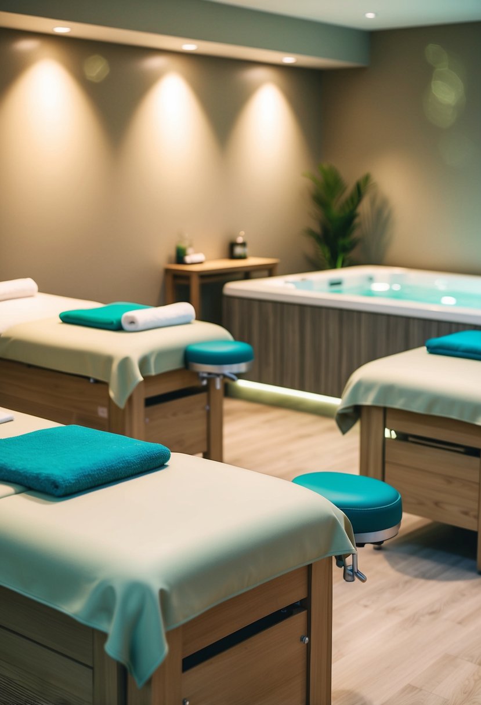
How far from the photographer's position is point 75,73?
14.2 ft

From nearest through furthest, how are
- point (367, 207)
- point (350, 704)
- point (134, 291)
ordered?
point (350, 704) → point (134, 291) → point (367, 207)

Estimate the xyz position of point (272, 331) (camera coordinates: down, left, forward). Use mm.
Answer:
(-114, -175, 4691)

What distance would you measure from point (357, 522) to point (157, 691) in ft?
2.58

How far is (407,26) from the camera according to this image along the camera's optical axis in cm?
541

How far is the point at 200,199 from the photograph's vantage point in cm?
509

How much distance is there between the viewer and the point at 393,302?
4.23 m

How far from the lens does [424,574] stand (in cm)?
278

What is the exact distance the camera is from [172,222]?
4945 millimetres

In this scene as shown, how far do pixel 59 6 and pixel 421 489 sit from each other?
8.38 ft

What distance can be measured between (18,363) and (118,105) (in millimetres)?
1760

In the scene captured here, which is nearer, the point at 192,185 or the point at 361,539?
the point at 361,539

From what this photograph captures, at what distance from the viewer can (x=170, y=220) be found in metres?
4.93

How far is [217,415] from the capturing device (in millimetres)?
3520

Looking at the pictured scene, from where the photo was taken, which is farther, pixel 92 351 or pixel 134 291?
pixel 134 291

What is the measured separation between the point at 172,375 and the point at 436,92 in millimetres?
3050

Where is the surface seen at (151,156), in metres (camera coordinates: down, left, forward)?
(-1.08, 0.49, 4.79)

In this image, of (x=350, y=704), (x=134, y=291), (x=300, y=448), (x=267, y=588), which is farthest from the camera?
(x=134, y=291)

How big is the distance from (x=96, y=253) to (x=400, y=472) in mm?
2290

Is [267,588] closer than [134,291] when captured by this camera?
Yes

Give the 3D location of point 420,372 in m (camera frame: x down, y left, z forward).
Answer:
(0.07, -0.60, 2.91)

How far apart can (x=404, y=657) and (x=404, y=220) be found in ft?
12.6

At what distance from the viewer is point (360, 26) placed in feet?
17.6
